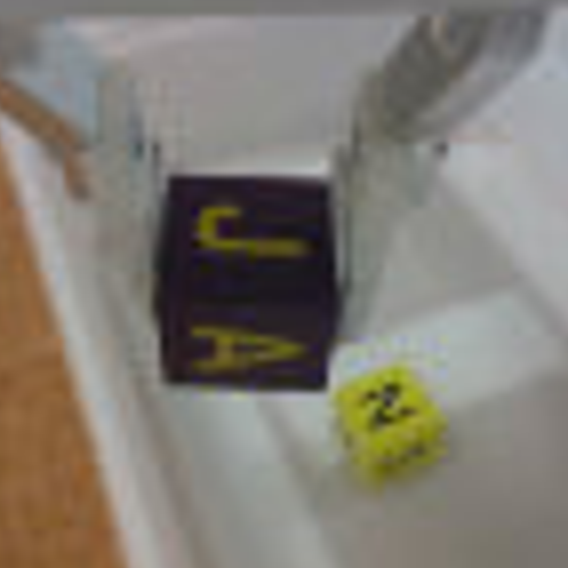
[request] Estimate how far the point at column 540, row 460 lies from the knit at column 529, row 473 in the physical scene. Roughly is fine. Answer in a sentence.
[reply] No knit in view, so I can't say.
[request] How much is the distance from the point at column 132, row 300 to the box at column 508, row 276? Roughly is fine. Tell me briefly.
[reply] approx 191 millimeters
